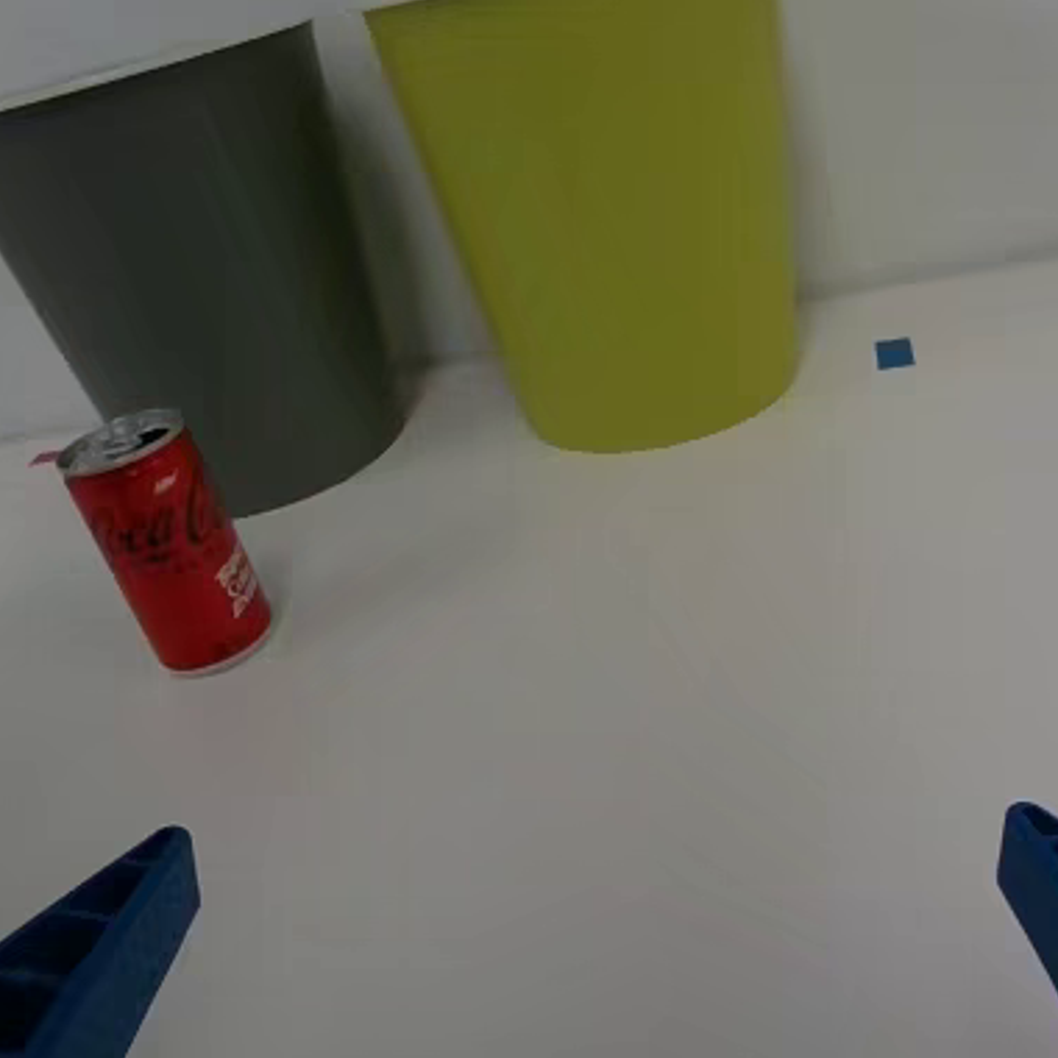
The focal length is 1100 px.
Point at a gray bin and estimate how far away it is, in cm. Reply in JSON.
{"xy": [196, 271], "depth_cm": 52.7}
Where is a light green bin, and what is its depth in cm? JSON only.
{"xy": [613, 182], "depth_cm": 48.0}
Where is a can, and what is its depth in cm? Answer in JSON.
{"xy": [171, 544], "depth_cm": 43.8}
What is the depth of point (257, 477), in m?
0.59
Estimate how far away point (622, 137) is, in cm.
46.9
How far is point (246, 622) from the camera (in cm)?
47.0
